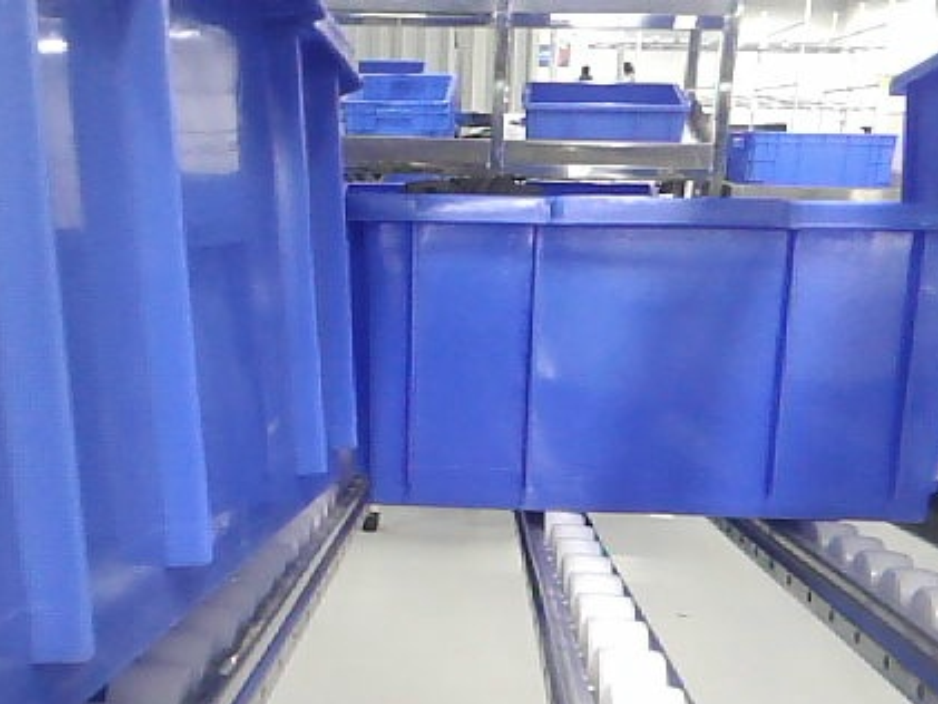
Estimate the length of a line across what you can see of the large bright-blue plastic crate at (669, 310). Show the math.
Physical span ≈ 17.0 cm
Opposite edges: (662, 508), (673, 200)
Apparent span = √((673 - 662)² + (508 - 200)²) = 308 px
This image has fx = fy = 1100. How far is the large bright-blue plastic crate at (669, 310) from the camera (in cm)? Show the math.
Depth = focal length · physical span / apparent span = 1100 · 17.0 / 308 = 60.7 cm
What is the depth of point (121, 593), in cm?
26.6
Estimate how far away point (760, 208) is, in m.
0.594
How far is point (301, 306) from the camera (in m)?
0.463
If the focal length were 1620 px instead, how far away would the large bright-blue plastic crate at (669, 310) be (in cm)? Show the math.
Depth = focal length · physical span / apparent span = 1620 · 17.0 / 308 = 89.4 cm
